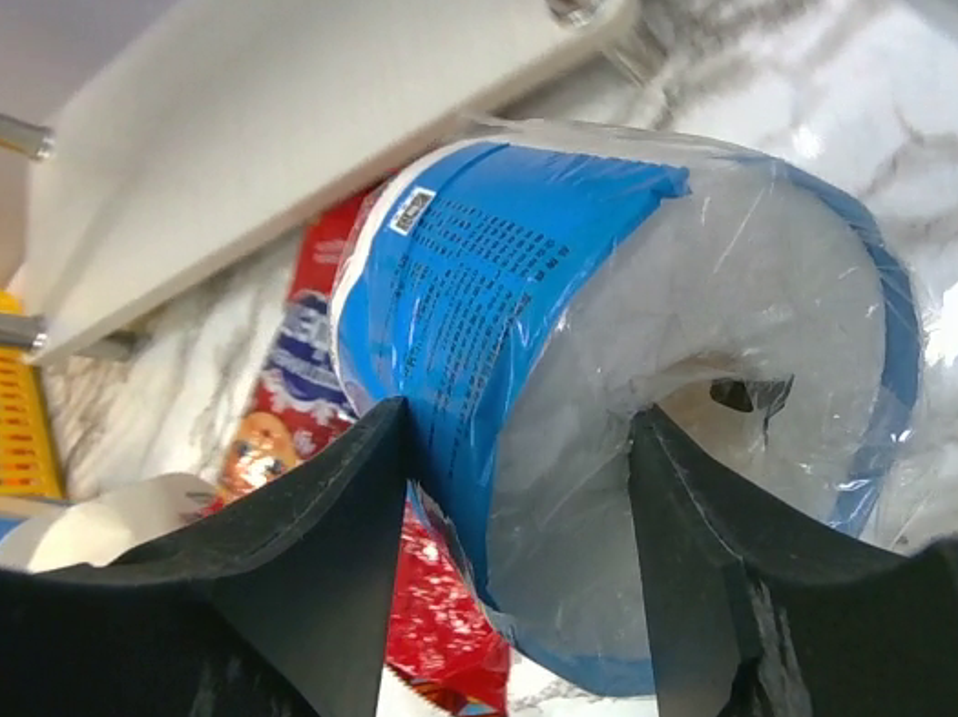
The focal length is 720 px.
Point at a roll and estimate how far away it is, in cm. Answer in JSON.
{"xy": [550, 281], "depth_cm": 11.8}
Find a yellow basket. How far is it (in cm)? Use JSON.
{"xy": [6, 451], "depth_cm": 55.3}
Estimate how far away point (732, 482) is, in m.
0.096
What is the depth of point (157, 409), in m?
0.526
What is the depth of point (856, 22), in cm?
30.1
